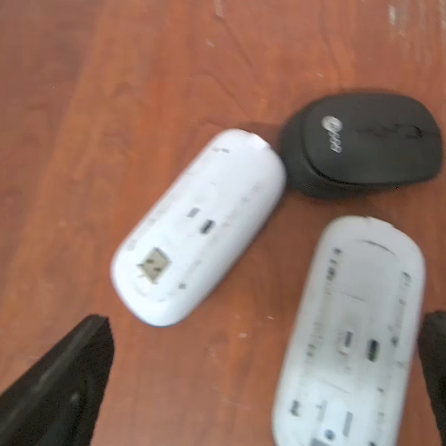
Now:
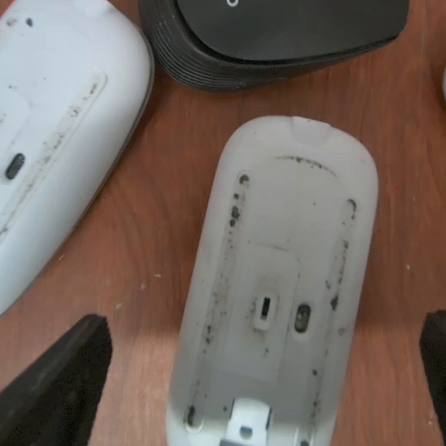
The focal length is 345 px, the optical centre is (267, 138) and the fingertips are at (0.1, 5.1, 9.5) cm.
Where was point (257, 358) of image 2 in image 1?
[342, 373]
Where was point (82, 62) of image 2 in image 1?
[250, 173]
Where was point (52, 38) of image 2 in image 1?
[236, 159]
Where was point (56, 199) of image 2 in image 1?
[226, 249]
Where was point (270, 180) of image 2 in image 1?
[353, 253]
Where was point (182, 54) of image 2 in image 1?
[304, 175]
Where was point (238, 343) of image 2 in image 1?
[329, 360]
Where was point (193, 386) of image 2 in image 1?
[297, 386]
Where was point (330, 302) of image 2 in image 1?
[391, 341]
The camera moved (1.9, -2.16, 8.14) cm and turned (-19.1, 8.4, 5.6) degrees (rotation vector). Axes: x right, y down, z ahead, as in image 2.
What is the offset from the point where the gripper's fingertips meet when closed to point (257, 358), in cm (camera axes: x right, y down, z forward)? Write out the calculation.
In image 1: (342, 373)
Lens distortion: small
With the camera's turn undone = (342, 373) rotated by (19.1, -8.4, -5.6) degrees = (297, 224)
Disparity in y = 224 - 358 = -134 px
Pixels from centre = 224 - 138 = 86 px
Depth = (focal length · move down - pixels from centre · move ahead) / disparity = (345 · (-2.16) - 86 · 8.14) / (-134) = (-745.2 - 700.04) / (-134) = -1445.24 / (-134) = 10.8 cm
Right of the camera ≈ -0.3 cm
Down from the camera ≈ 6.5 cm
From the fingertips = (right, down, depth) - fingertips = (-0.3, 6.5, 10.8) - (0.1, 5.1, 9.5) = (-0.4, 1.4, 1.3) cm
If I closed now, would that point be between the fingertips? maybe
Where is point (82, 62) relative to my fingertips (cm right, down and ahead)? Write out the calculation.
In image 1: (250, 173)
Lens distortion: small
With the camera's turn undone = (250, 173) rotated by (19.1, -8.4, -5.6) degrees = (195, 60)
Disparity in x = 195 - 82 = 113 px
Pixels from centre = 195 - 267 = -72 px
Depth = (focal length · move right - pixels from centre · move ahead) / disparity = (345 · 1.9 - (-72) · 8.14) / 113 = (655.5 - (-586.08)) / 113 = 1241.58 / 113 = 11.0 cm
Right of the camera = (x - centre x) · depth / focal length = (82 - 267) · 11.0 / 345 = -5.9 cm
Down from the camera = (y - centre y) · depth / focal length = (62 - 138) · 11.0 / 345 = -2.4 cm
From the fingertips = (right, down, depth) - fingertips = (-5.9, -2.4, 11.0) - (0.1, 5.1, 9.5) = (-6.0, -7.5, 1.5) cm
If I closed now, would that point be between the fingertips? no
